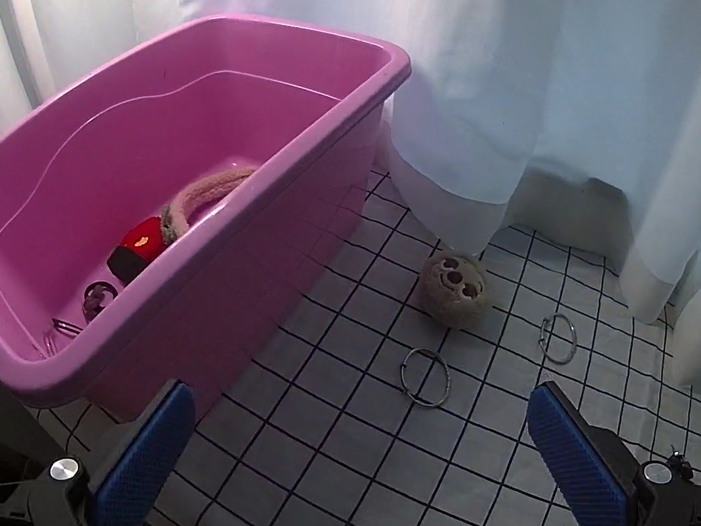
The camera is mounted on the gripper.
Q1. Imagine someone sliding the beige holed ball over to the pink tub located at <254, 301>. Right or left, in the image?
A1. Left.

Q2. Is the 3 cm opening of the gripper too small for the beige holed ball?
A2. Yes.

